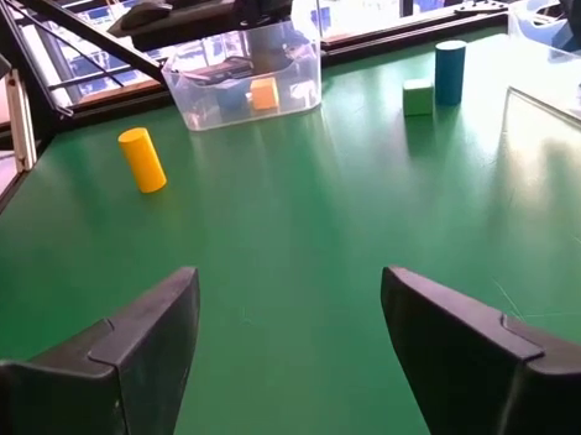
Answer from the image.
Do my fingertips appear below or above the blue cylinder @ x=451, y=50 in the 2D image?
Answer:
below
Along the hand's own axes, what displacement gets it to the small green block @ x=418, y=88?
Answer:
0.162 metres right / 0.030 metres up / 0.363 metres forward
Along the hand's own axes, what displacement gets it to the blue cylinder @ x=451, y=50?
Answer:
0.196 metres right / 0.070 metres up / 0.372 metres forward
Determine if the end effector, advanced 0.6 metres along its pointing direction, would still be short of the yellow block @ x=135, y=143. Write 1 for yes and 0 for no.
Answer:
0
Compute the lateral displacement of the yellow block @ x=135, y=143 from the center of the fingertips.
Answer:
0.132 metres left
